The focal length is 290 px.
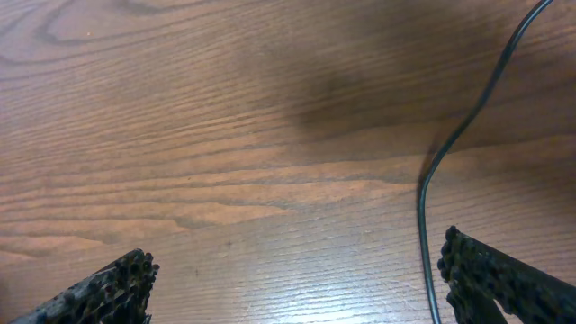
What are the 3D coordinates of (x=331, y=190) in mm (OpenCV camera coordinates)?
(36, 23, 227)

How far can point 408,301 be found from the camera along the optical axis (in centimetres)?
20.3

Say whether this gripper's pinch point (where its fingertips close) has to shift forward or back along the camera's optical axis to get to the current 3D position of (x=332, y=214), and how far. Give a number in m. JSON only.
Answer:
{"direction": "forward", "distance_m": 0.129}

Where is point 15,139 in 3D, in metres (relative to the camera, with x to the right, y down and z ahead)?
(-0.297, -0.024, 0.319)

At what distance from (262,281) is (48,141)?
271mm

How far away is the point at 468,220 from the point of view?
20.1 cm

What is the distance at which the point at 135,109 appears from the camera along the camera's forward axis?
0.285m

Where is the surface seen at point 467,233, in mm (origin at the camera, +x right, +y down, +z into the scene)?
(126, 50, 200)

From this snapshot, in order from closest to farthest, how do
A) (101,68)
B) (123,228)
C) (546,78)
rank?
1. (546,78)
2. (123,228)
3. (101,68)

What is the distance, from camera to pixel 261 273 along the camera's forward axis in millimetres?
231

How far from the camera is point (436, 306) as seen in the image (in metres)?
0.198

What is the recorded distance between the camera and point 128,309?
0.083 meters

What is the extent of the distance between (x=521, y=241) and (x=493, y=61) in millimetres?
128

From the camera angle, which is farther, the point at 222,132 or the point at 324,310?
the point at 222,132

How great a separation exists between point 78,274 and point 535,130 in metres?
0.396

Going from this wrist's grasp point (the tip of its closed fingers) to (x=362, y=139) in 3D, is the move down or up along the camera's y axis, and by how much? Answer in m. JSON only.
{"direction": "up", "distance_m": 0.051}

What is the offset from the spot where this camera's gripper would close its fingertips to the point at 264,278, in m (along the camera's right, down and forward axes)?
(-0.016, 0.058, 0.135)

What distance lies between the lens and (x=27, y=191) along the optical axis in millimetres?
303

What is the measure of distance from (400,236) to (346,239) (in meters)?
0.039

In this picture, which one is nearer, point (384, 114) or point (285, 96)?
point (384, 114)

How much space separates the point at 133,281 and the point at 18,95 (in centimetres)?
37.0

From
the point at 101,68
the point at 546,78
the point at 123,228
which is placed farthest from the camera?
the point at 101,68

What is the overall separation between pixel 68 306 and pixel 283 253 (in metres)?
0.175

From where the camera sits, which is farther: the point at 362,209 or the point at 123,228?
the point at 123,228

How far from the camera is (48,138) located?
30.7 cm

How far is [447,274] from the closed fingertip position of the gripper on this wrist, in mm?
49

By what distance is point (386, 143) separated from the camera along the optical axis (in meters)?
0.223
